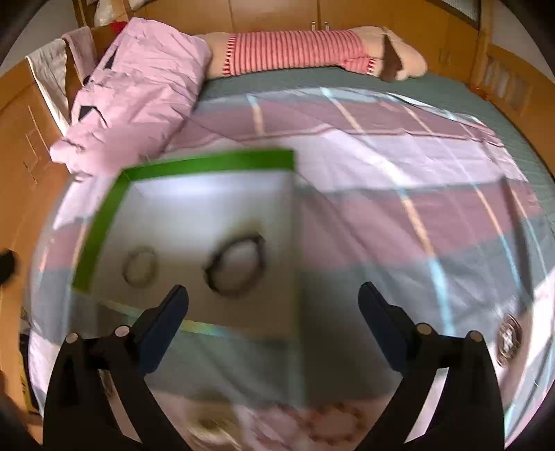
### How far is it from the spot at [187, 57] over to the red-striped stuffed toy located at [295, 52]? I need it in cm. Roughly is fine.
37 centimeters

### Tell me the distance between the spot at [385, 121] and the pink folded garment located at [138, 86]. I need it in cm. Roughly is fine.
56 centimeters

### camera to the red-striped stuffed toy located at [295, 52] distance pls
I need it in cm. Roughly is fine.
57 centimeters

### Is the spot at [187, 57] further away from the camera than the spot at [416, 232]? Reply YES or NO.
YES

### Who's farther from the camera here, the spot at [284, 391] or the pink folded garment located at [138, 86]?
the pink folded garment located at [138, 86]

